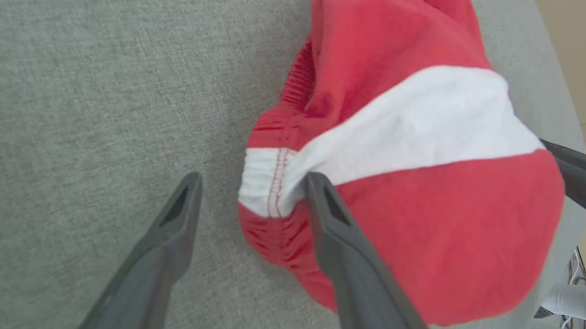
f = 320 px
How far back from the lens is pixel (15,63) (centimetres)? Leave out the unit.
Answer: 8.6
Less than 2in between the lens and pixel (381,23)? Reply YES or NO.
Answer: NO
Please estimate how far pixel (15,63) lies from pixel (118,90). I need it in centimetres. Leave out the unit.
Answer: 3.1
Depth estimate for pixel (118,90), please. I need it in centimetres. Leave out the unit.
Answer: 10.2
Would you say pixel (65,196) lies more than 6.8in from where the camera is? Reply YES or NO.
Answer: NO
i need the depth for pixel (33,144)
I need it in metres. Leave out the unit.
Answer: 0.086
